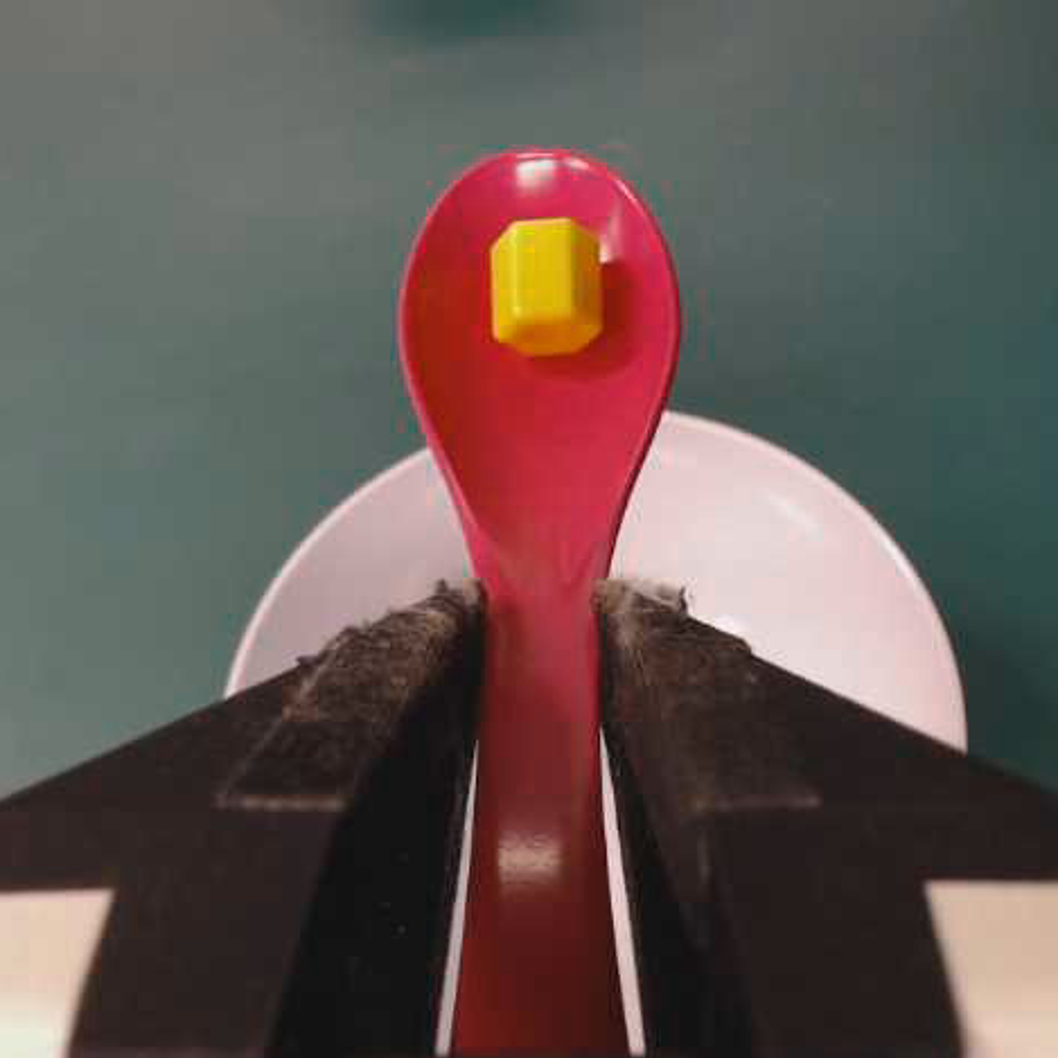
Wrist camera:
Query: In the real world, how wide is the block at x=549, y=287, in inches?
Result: I'd put it at 0.4 inches.
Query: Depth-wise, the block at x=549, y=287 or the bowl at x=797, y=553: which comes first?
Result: The block is nearer.
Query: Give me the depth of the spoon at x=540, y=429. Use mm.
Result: Roughly 152 millimeters from the viewpoint.
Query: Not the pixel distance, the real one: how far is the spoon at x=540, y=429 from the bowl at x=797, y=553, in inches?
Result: Just about 7.5 inches.
